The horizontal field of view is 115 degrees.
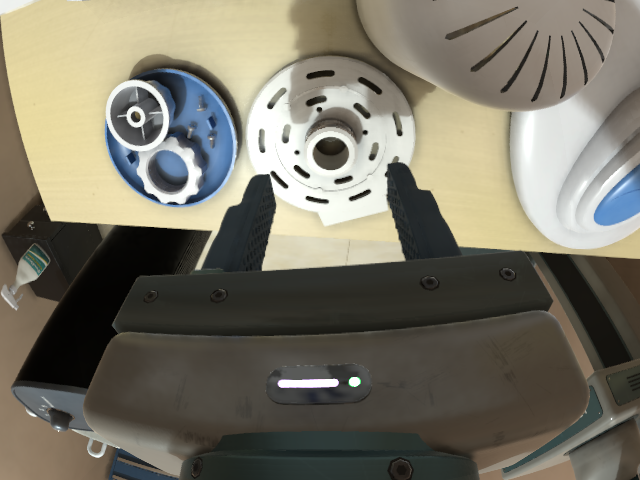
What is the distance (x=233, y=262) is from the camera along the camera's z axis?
10.5 cm

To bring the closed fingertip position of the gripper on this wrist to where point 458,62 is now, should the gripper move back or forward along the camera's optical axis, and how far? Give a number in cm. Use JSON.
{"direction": "back", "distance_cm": 7.4}

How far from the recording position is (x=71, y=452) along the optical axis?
1.206 meters

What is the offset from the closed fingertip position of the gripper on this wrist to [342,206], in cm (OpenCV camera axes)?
(1.2, 0.3, 8.1)

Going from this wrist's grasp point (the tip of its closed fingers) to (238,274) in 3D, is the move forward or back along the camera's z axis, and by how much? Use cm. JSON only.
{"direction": "back", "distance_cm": 8.1}

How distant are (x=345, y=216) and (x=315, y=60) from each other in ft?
0.392

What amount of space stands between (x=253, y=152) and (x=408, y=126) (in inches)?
4.28

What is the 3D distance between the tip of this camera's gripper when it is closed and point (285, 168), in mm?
73

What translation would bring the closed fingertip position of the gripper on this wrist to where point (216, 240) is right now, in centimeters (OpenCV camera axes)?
(-4.4, 2.8, -4.6)

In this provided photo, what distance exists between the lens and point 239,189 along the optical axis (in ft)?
0.798

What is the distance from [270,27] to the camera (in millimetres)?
169

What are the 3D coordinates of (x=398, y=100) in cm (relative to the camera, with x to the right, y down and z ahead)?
(5.1, -9.1, 19.1)

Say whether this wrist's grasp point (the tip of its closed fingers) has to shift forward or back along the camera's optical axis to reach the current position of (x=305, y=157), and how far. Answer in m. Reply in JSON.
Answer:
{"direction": "forward", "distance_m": 0.036}

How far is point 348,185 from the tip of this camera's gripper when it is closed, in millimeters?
73

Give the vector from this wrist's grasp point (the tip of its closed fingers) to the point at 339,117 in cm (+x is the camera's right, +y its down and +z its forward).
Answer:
(0.8, -5.2, 3.9)

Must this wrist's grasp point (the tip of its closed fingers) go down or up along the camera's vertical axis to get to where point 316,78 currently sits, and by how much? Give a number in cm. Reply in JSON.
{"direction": "up", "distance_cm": 7.3}

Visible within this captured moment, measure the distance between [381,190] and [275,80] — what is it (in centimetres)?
10.9

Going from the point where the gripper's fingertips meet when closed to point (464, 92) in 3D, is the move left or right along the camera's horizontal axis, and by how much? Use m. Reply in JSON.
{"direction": "right", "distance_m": 0.048}

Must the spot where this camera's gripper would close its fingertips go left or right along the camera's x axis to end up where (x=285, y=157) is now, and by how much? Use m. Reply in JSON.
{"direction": "left", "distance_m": 0.029}

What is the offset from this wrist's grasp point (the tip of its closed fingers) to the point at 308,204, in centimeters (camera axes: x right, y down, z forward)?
(-1.4, 0.1, 8.1)
